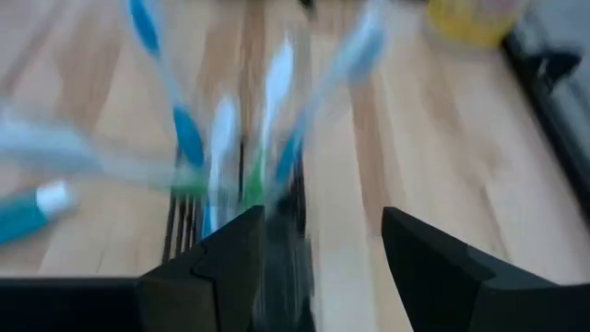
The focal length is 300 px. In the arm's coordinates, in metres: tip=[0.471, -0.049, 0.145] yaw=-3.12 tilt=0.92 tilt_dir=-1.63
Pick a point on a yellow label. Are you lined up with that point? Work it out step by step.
Yellow label: pixel (474, 22)
Where the gripper would land, going straight down: (288, 291)
Offset right in the image ≈ 0.220 m
Offset up in the image ≈ 0.299 m
Image right, in the arm's axes = (cos(yaw), sin(yaw)) = (cos(-3.12), sin(-3.12)) = (-1.000, -0.022)
Image up, in the arm's axes = (-sin(yaw), cos(yaw)) = (0.022, -1.000)
Move = offset right · image right + offset up · image up = 0.220 · (-1.000, -0.022) + 0.299 · (0.022, -1.000) = (-0.213, -0.304) m
Goal = tip + move = (0.471, -0.049) + (-0.213, -0.304) = (0.258, -0.353) m
Length of the move = √((-0.213)² + (-0.304)²) = 0.371 m
Lined up (within 0.02 m)? 0.371 ≥ 0.02, so no
